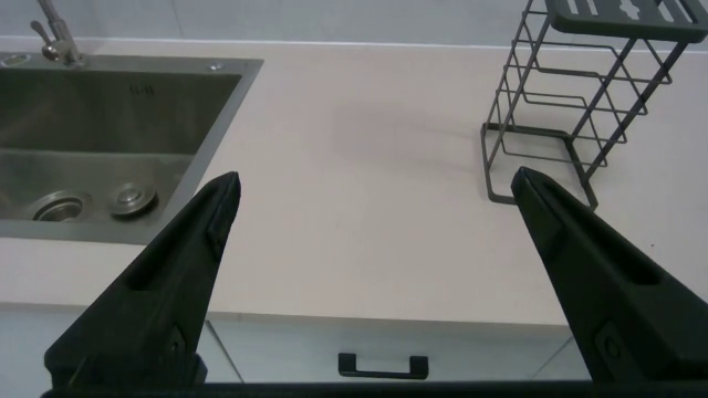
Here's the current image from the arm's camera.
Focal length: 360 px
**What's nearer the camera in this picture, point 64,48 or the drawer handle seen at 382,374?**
the drawer handle seen at 382,374

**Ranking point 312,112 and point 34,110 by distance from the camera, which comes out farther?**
point 34,110

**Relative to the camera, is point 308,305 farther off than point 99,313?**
yep

